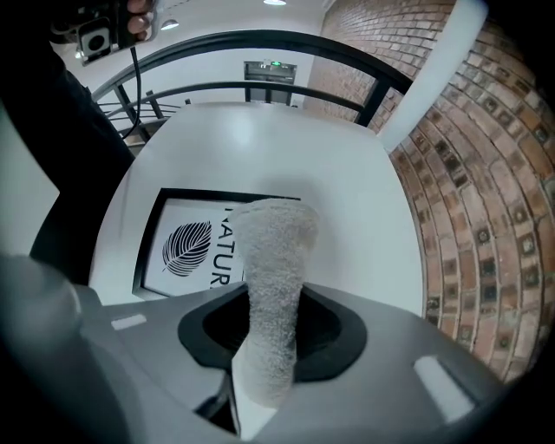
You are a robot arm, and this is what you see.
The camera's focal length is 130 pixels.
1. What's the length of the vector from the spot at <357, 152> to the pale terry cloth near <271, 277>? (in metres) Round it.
0.30 m
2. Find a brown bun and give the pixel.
Can't see any brown bun
